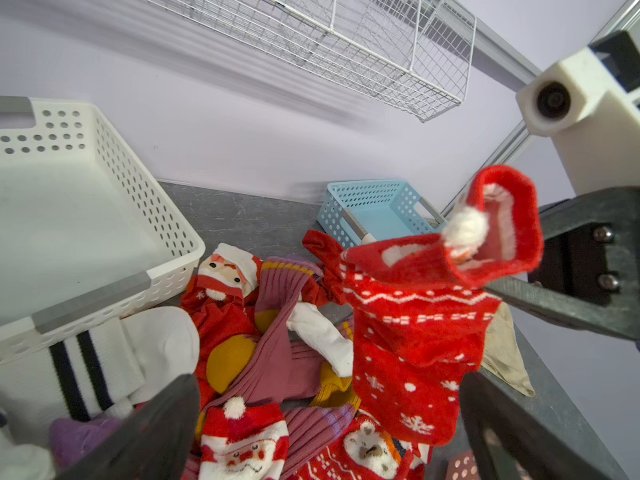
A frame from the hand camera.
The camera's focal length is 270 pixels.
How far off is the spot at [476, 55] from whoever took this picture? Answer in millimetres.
505 millimeters.
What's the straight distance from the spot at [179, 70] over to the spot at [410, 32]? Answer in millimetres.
364 millimeters.
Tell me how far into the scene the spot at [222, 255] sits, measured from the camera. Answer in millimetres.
354 millimeters.
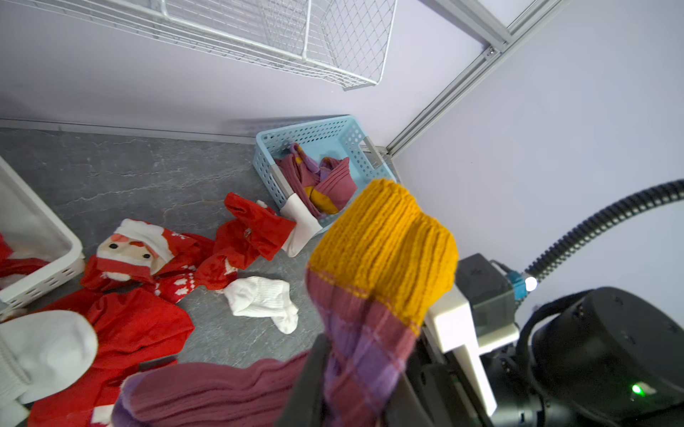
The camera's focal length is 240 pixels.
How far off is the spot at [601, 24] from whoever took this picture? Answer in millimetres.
459 millimeters.
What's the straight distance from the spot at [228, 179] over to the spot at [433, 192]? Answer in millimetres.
573 millimeters.
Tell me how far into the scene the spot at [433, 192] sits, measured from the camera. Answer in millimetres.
747 millimeters.
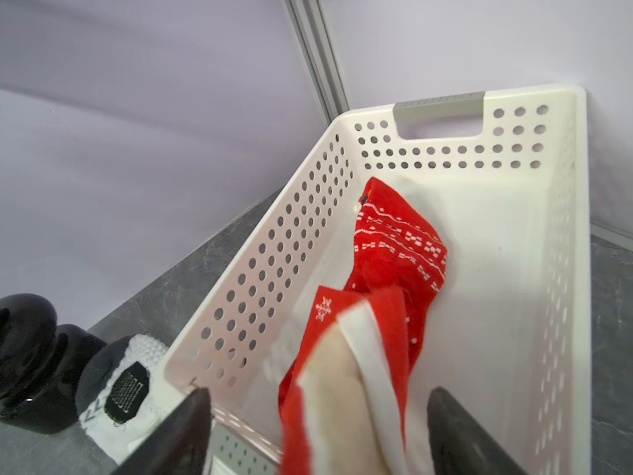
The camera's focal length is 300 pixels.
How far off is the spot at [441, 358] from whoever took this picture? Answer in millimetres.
205 millimeters.
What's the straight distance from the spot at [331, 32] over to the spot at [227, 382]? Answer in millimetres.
417 millimeters.
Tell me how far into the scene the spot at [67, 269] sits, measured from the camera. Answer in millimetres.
398 millimeters.
